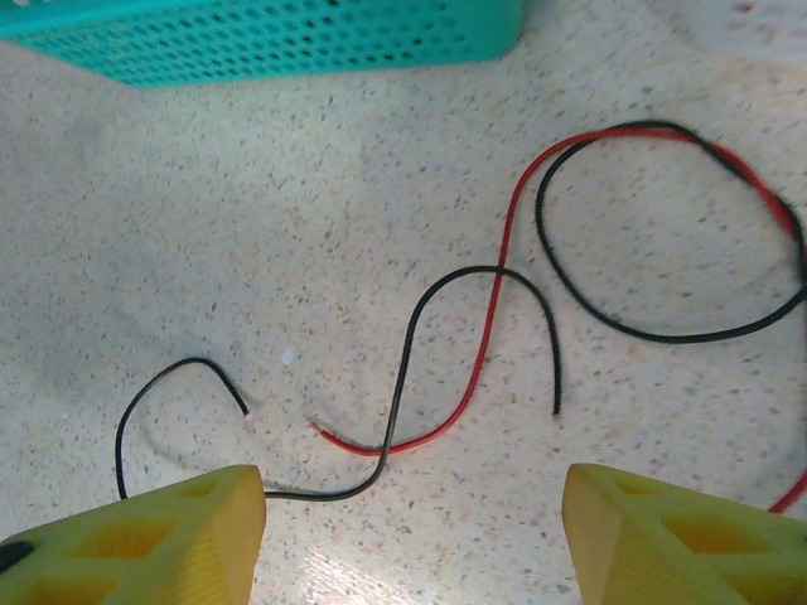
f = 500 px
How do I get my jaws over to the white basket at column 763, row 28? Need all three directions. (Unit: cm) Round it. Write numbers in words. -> fifteen centimetres to the right, nine centimetres up, sixteen centimetres forward
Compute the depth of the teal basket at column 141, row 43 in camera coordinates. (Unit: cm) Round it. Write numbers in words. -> twenty-seven centimetres
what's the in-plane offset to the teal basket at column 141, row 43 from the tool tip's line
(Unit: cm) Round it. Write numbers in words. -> fifteen centimetres to the left, eight centimetres up
